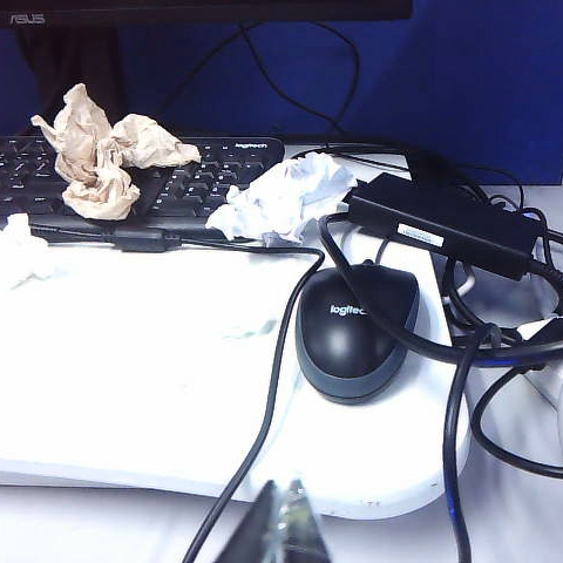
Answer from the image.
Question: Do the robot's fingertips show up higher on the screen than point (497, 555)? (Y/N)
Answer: Y

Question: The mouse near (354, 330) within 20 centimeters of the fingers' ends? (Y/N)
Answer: Y

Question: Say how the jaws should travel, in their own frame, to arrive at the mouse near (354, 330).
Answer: right: 1.7 centimeters, then down: 6.5 centimeters, then forward: 13.3 centimeters

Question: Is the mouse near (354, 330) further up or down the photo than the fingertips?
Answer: up

